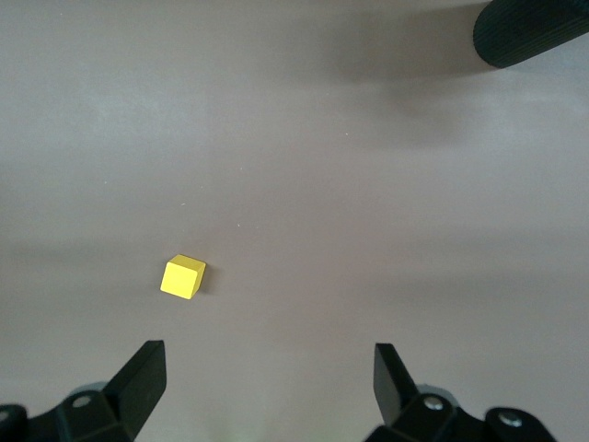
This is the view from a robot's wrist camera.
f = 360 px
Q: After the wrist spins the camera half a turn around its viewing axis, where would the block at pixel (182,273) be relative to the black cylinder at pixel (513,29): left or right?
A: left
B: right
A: B
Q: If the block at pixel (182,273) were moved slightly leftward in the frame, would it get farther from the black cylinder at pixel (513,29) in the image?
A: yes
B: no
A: A
